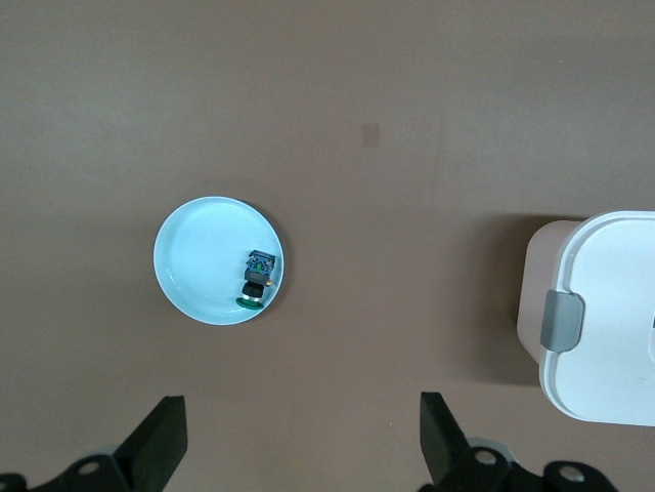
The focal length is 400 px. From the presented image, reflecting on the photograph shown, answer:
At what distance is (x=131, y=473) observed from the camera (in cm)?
11.0

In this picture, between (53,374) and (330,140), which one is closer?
(330,140)

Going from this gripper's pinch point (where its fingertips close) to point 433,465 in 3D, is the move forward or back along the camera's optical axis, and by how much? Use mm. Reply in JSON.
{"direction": "back", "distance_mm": 34}

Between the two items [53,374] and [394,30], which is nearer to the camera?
[394,30]

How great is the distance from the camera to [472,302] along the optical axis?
1.877 ft

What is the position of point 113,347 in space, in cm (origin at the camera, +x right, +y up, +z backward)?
(-33.3, -14.9, -60.3)

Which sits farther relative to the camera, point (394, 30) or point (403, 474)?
point (403, 474)

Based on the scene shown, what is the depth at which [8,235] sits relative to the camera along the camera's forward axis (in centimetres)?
57.8

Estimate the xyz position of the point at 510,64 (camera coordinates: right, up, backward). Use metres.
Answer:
(0.235, 0.244, -0.515)

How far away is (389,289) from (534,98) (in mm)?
321

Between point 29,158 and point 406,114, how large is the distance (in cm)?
53.3

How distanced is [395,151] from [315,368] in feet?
1.105

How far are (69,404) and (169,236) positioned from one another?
0.328 metres

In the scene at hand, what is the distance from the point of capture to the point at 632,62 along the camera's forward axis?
51.0cm

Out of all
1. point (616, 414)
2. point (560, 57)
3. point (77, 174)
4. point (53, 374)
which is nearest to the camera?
point (616, 414)

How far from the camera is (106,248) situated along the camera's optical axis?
1.892 ft

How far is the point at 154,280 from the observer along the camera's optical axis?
583mm

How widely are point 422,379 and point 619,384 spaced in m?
0.250

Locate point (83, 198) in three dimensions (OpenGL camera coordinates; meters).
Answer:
(-0.355, 0.075, -0.565)

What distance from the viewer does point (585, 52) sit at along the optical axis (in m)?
0.510

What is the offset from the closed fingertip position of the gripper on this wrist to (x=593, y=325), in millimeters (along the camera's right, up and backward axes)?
(284, -16, -246)

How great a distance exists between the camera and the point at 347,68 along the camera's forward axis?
0.523 meters

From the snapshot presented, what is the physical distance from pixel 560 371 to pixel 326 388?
321mm

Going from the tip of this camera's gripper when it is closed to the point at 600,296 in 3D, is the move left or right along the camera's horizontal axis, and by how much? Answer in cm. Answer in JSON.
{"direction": "right", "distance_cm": 28.8}

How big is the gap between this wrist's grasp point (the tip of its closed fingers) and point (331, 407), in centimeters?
47.9

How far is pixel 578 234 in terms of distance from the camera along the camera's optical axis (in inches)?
15.72

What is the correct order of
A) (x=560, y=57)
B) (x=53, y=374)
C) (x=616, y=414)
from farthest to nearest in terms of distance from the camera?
(x=53, y=374), (x=560, y=57), (x=616, y=414)
